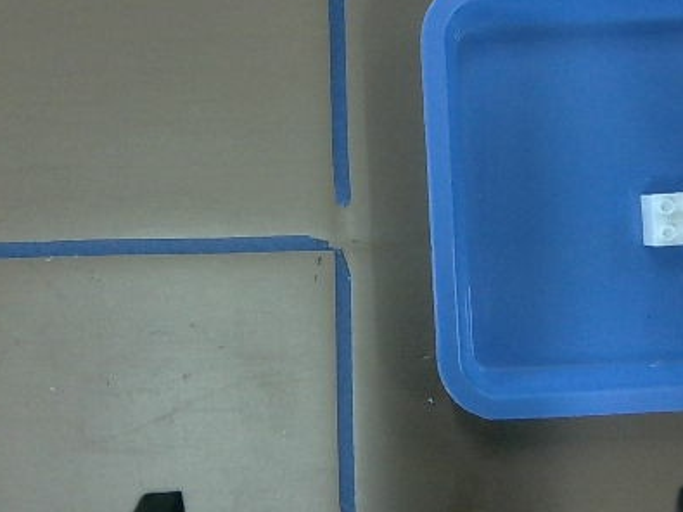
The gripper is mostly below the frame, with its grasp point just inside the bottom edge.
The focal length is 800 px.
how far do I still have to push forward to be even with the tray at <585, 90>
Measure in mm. 363 mm
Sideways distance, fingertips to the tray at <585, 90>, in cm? 12.0 cm to the right
